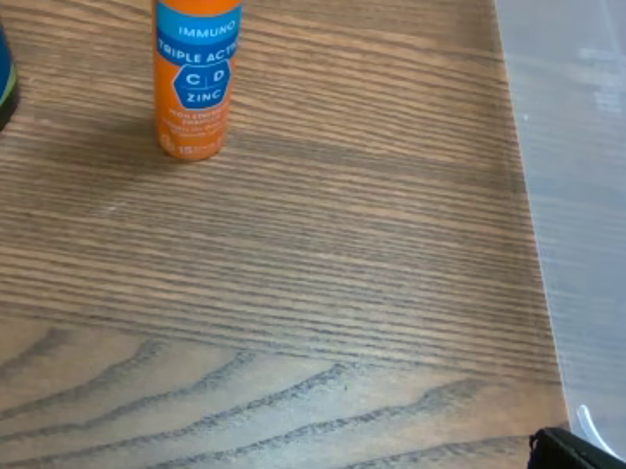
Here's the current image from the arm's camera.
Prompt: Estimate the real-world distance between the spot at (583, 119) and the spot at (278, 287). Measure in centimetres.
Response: 17.2 centimetres

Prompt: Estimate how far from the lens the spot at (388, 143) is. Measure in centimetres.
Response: 24.0 centimetres

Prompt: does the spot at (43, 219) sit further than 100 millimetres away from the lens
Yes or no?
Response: yes

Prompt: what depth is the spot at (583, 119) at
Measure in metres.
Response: 0.273 metres

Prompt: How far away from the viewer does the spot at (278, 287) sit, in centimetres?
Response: 19.7 centimetres

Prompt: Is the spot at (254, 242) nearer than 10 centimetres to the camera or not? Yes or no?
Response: no

